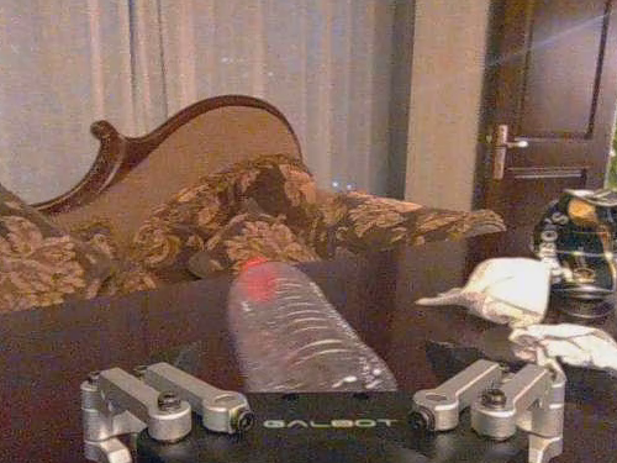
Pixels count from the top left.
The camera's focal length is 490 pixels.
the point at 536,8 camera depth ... 2.22 m.
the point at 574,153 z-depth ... 2.50 m.
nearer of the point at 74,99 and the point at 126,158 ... The point at 126,158.
